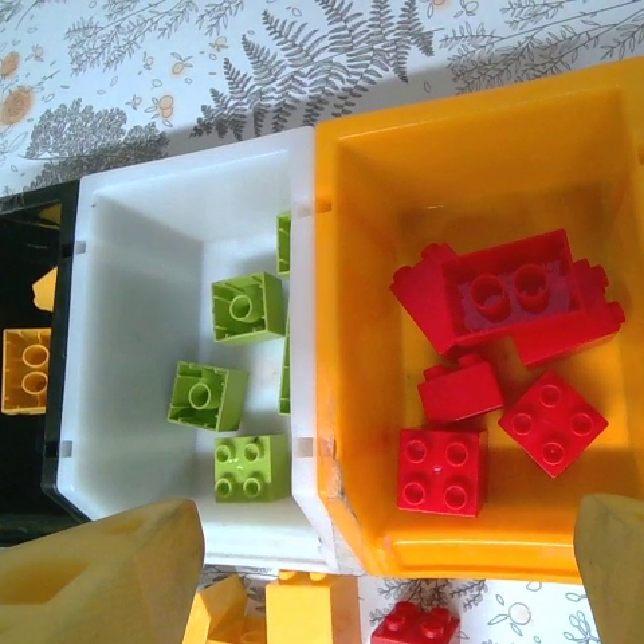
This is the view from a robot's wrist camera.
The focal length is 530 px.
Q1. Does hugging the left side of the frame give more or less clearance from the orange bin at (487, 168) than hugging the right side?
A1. more

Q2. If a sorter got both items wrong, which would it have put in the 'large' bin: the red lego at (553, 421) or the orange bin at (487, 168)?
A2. the red lego

